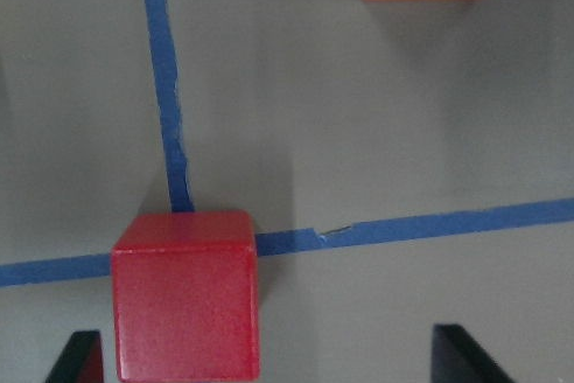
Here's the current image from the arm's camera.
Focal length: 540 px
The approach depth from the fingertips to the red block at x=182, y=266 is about 23 mm.
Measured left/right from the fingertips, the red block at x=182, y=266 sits 26 mm to the left.
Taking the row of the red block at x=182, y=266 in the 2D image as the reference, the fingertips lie below it.
